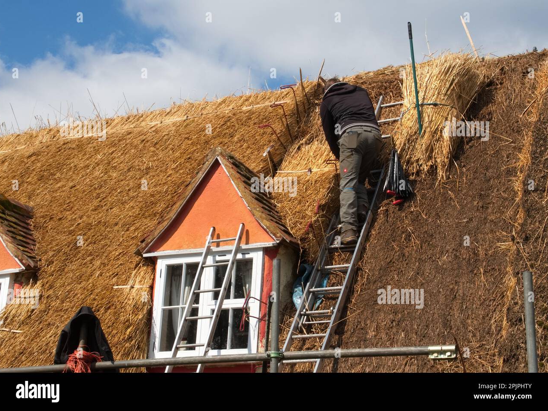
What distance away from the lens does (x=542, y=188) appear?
7059 mm

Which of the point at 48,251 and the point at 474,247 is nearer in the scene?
the point at 474,247

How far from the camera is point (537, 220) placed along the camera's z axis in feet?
22.3

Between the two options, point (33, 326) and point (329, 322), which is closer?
point (329, 322)

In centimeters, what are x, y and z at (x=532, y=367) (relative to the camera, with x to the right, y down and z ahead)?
(192, 121, 520)

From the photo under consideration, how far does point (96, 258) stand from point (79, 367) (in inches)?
114

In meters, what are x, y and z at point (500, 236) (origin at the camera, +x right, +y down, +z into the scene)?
(2.32, 0.31, 7.14)

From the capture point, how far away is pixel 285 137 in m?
10.2

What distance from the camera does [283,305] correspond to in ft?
26.4

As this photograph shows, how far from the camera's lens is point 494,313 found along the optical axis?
6.49 m

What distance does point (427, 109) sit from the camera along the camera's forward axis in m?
8.65

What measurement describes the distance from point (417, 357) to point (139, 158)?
626 cm

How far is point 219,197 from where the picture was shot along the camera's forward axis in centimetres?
897

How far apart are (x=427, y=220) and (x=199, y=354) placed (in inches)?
117

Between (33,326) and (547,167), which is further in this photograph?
(33,326)

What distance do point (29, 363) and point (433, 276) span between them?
4.95 m

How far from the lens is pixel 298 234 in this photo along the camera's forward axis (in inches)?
328

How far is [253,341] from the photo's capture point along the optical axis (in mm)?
7883

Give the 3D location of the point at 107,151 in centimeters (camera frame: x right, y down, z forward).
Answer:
(-283, -93, 1190)

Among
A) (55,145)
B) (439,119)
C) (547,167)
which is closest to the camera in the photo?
(547,167)

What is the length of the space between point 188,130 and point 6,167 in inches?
149

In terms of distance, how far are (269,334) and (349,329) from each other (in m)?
0.93

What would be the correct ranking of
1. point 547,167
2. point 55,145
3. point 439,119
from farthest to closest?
point 55,145
point 439,119
point 547,167
